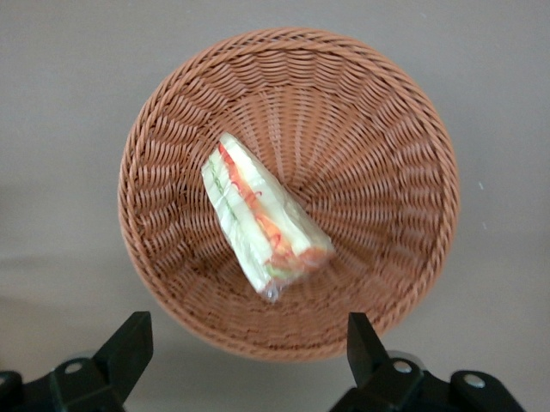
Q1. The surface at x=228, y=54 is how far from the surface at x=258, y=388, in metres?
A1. 0.360m

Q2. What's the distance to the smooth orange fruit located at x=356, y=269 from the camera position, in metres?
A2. Not visible

